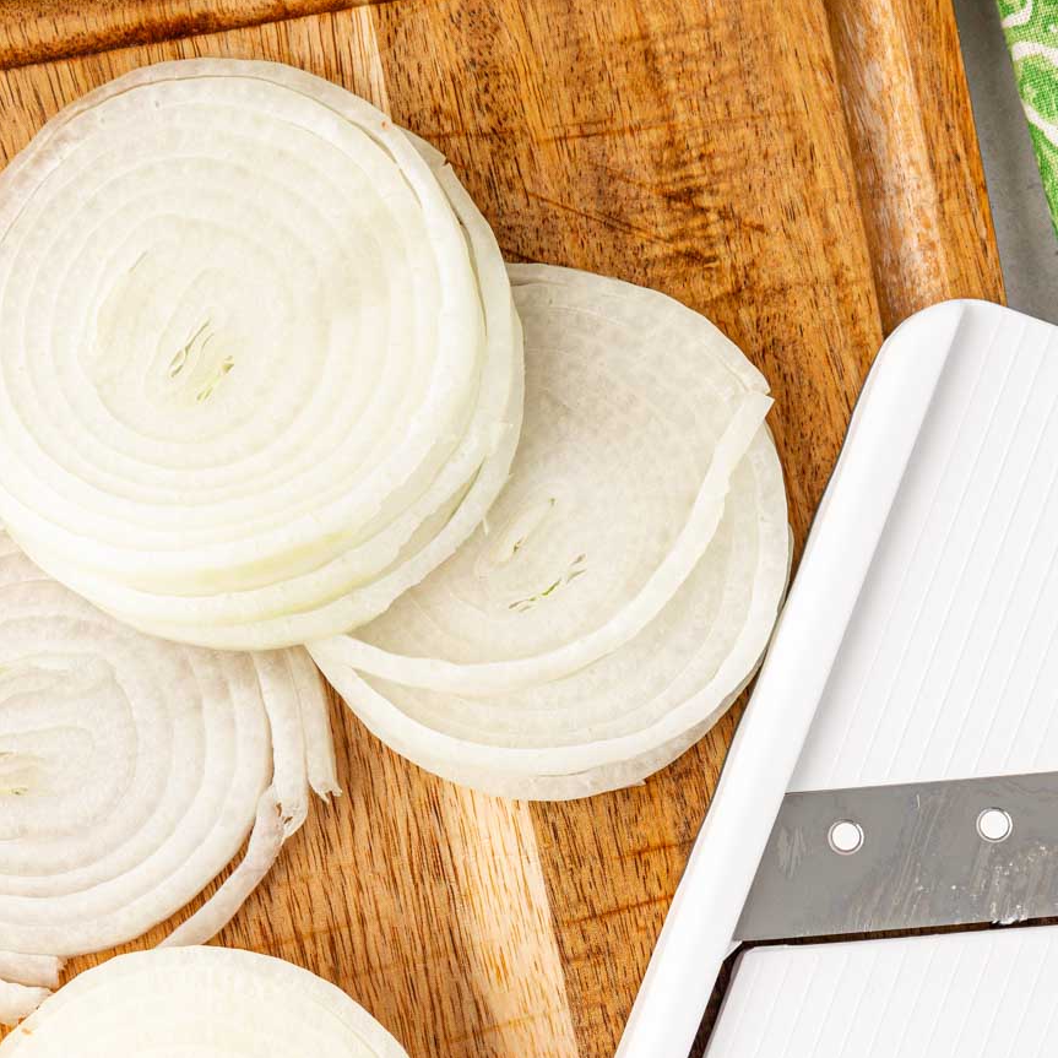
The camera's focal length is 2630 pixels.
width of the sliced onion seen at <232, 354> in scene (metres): 0.096
